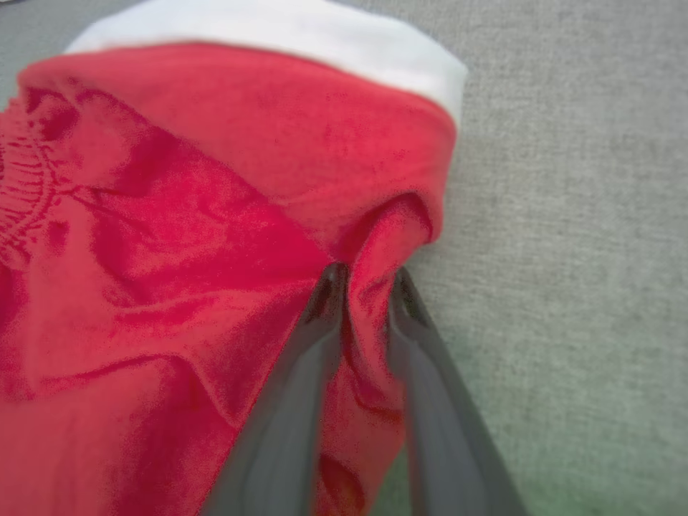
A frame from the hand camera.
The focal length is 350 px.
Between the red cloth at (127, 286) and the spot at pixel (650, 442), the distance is 0.150 m.
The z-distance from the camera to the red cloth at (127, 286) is 0.117 m.
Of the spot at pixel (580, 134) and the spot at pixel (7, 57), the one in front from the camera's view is the spot at pixel (580, 134).
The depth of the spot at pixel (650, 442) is 0.073 m.
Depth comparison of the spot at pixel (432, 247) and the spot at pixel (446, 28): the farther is the spot at pixel (446, 28).
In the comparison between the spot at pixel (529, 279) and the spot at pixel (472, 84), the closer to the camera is the spot at pixel (529, 279).
